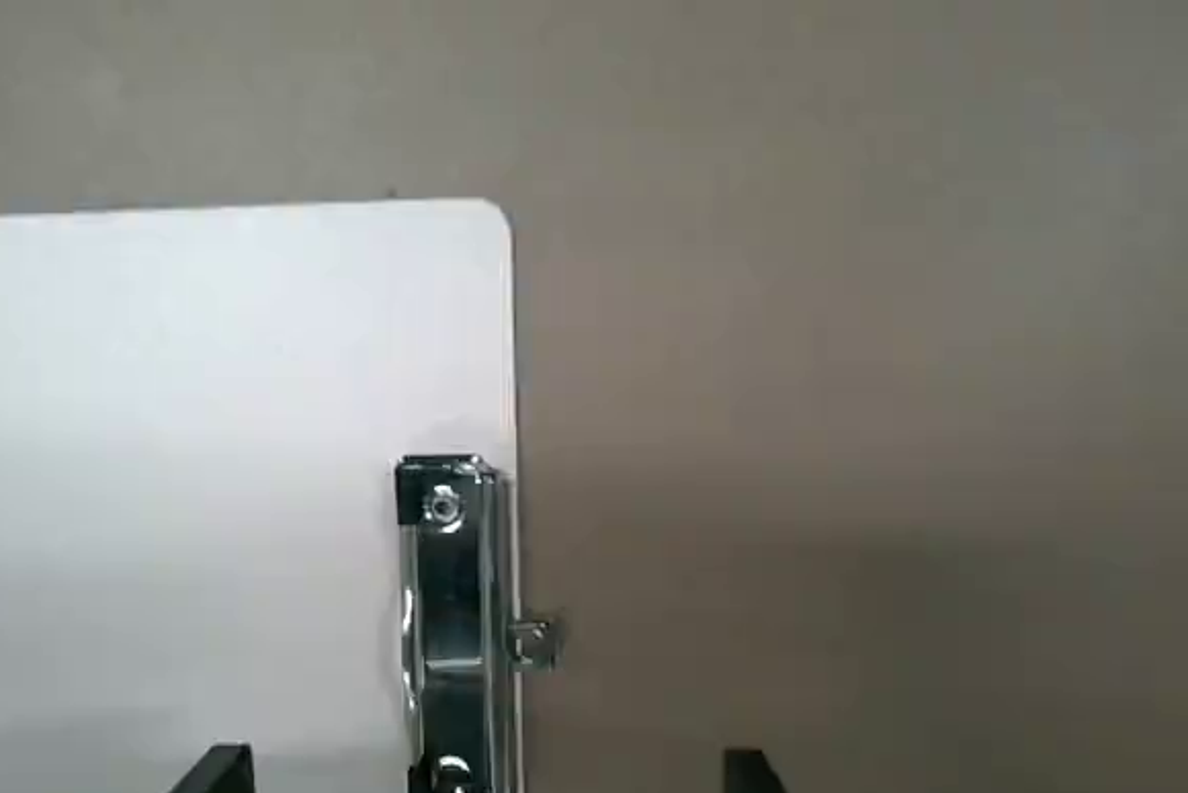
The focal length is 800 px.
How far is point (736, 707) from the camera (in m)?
0.211
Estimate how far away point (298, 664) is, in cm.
21.4
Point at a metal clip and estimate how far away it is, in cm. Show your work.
Pixel: (465, 636)
Edge pixels: (401, 641), (559, 636)
Span in pixels = sqrt((559 - 401)^2 + (641 - 636)^2) = 158 px
Physical span: about 4.1 cm
Distance = focal length * physical span / span in pixels = 800 * 4.1 / 158 = 20.8 cm
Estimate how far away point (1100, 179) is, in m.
0.190
